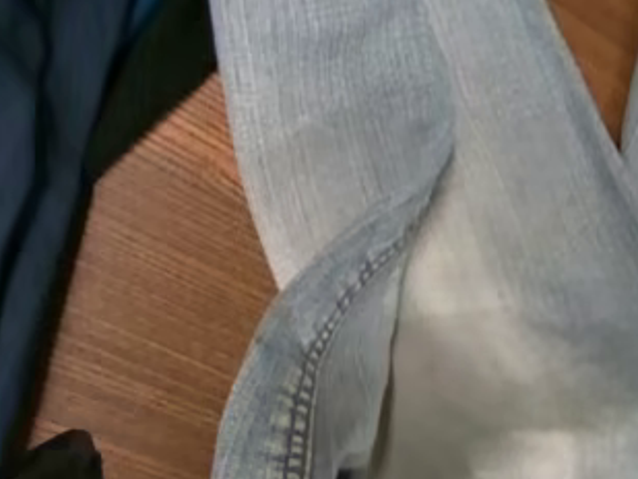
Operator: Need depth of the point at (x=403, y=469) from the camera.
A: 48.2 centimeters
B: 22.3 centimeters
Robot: B
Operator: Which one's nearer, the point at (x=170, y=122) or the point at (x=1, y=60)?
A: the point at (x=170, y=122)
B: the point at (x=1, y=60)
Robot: B
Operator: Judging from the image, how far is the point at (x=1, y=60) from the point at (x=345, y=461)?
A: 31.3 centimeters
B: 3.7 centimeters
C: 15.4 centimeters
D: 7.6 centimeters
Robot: C
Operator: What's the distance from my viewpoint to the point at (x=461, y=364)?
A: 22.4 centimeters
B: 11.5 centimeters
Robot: A
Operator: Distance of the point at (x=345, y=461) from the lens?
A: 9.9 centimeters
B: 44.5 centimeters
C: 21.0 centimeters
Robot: C
